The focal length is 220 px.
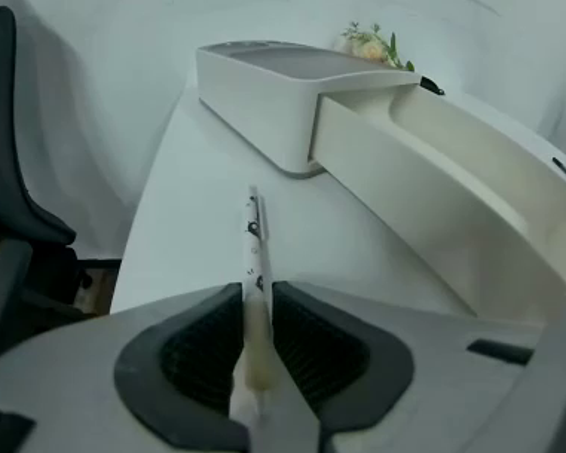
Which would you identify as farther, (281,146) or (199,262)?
(281,146)

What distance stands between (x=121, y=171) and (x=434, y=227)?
70.8cm

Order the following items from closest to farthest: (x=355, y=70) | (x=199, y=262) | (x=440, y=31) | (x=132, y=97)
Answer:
(x=199, y=262) < (x=355, y=70) < (x=132, y=97) < (x=440, y=31)

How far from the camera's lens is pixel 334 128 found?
0.510ft

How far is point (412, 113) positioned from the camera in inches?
9.39

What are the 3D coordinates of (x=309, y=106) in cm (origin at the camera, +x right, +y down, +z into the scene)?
(2.1, -8.7, 14.8)

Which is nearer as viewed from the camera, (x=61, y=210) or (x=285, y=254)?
(x=285, y=254)

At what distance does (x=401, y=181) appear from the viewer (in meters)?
0.14

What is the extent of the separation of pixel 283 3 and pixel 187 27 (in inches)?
8.36

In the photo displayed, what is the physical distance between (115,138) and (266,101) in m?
0.52

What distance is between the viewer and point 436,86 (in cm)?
43.5

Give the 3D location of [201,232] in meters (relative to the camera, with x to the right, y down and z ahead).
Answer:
(-0.057, 0.005, 0.152)

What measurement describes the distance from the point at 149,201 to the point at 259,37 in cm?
44.3

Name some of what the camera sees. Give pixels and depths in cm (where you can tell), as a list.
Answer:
- box [473, 204]
- slim white pen [254, 242]
- white desk [192, 226]: 15.4 cm
- flower tops [370, 42]: 36.1 cm
- lid [274, 88]: 15.7 cm

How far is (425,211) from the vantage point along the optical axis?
0.13 metres

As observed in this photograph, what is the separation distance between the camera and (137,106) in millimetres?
412

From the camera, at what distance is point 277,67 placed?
0.527ft

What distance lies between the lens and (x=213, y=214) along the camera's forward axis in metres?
0.16
